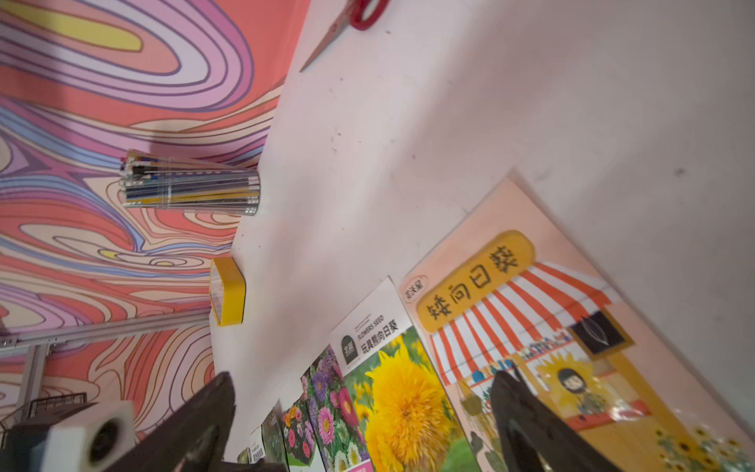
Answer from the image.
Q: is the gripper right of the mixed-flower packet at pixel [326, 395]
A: yes
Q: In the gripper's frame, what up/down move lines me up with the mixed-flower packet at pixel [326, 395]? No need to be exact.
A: Move the gripper 8 in down.
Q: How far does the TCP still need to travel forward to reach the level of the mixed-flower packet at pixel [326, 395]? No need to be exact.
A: Something like 5 in.
